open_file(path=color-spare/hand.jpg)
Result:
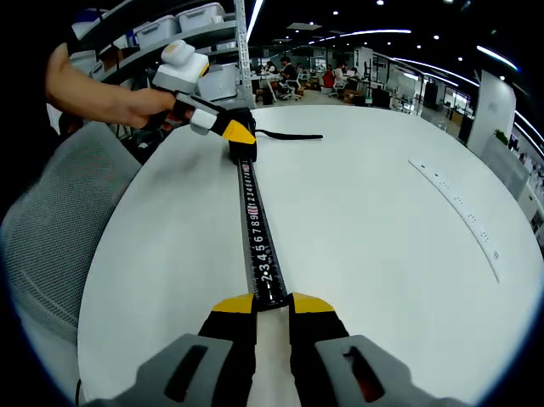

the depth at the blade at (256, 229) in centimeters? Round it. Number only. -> 16
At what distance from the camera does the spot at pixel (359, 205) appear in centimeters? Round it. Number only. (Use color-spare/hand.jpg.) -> 20
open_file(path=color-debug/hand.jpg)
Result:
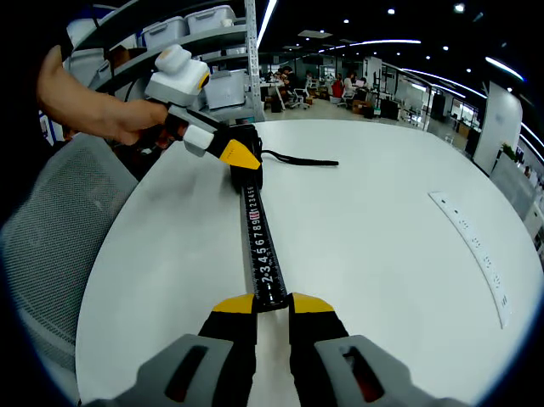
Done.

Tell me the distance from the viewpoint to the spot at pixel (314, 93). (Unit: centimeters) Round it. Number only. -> 460
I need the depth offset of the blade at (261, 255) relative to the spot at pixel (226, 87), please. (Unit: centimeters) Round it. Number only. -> -79
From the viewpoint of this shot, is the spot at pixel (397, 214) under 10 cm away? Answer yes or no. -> No.
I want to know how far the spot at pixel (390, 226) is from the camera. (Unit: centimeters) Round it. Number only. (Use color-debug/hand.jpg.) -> 19
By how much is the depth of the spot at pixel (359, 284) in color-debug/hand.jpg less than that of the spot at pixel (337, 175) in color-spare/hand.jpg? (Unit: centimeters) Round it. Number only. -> 10
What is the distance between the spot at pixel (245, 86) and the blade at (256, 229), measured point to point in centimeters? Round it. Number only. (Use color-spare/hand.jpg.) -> 101
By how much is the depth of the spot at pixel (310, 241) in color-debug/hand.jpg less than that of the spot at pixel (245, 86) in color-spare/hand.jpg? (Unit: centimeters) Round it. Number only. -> 66
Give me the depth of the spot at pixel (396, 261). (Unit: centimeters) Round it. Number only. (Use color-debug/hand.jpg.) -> 16
